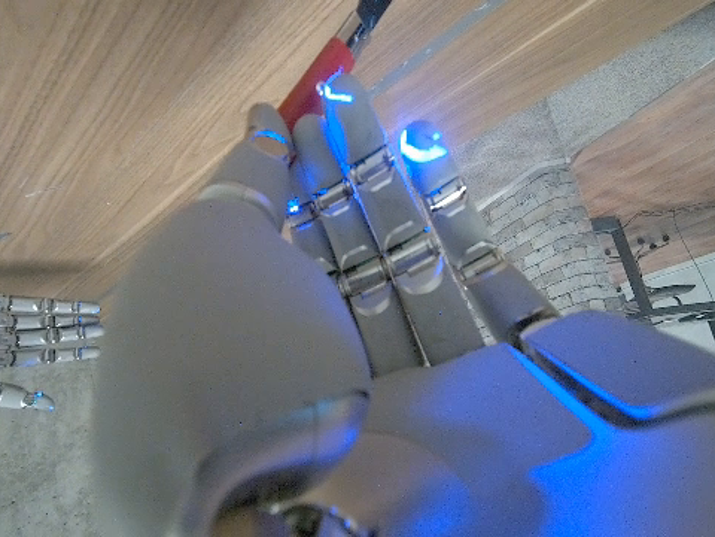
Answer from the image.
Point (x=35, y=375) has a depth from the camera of 66.8cm.
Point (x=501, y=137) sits 59.2cm from the camera.
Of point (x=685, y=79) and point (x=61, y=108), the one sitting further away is point (x=685, y=79).
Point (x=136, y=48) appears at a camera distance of 21.3cm.
